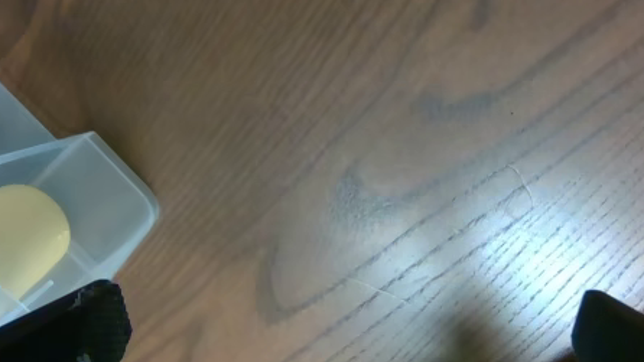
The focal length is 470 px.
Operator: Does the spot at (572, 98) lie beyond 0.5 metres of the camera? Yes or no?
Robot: no
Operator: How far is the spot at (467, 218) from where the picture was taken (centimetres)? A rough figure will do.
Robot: Roughly 27 centimetres.
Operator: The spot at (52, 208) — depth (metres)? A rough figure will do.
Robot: Depth: 0.31 metres.
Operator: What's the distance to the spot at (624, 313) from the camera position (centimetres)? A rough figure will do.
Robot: Its depth is about 8 centimetres.
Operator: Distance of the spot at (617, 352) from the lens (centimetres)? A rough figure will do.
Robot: Around 8 centimetres.
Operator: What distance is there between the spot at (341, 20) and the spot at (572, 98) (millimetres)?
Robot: Around 129 millimetres.
